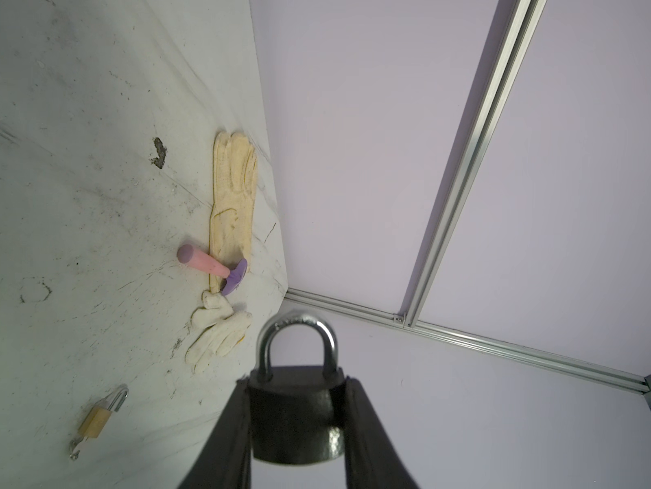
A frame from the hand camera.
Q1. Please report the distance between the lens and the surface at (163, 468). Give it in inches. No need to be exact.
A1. Close to 16in.

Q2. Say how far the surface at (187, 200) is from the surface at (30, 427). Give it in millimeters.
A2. 255mm

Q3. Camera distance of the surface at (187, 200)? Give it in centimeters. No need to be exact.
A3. It's roughly 35cm from the lens.

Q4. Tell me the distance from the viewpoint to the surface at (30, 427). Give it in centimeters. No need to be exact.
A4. About 21cm from the camera.

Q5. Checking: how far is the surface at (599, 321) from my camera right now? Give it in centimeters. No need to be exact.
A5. It's roughly 68cm from the lens.

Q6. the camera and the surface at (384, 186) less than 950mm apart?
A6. Yes.

